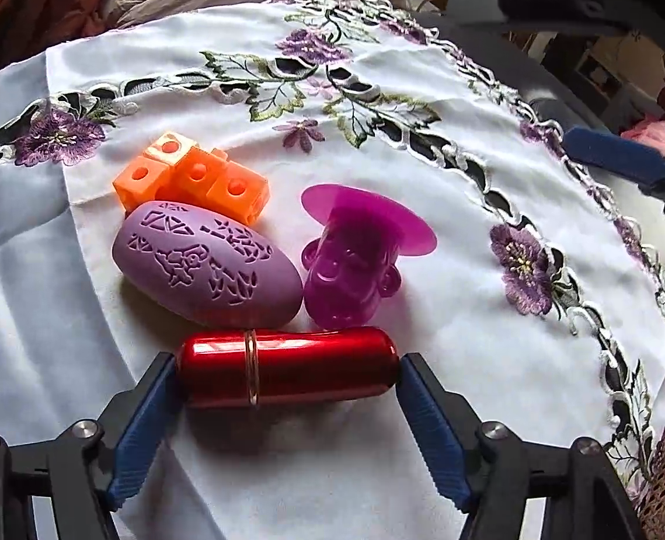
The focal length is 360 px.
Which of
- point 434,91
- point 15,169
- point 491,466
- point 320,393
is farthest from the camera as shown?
point 434,91

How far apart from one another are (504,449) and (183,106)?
0.224 m

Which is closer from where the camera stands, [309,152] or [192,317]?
[192,317]

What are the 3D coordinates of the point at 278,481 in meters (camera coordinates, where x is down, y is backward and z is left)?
(0.072, -0.106, 0.016)

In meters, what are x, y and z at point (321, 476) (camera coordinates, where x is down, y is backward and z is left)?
(0.072, -0.111, 0.002)

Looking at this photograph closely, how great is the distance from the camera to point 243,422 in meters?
0.114

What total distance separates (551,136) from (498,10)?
305 mm

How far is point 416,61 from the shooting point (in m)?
0.294

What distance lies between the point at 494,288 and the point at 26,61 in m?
0.382

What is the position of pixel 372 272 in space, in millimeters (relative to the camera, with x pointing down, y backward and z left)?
(1, -125, -14)

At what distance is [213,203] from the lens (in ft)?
0.462

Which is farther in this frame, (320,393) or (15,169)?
(15,169)

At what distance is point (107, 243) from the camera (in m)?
0.132

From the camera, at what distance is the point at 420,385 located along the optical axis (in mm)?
99

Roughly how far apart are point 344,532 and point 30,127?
264 mm

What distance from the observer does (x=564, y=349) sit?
168 mm

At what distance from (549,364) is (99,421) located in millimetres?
194

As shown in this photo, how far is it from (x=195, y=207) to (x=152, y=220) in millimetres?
18

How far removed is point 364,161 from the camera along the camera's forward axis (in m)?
0.199

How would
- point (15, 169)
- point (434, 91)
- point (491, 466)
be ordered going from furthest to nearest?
point (434, 91), point (15, 169), point (491, 466)

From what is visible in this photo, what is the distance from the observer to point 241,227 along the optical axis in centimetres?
13.0

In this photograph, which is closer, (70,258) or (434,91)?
(70,258)

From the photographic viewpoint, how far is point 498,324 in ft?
0.540
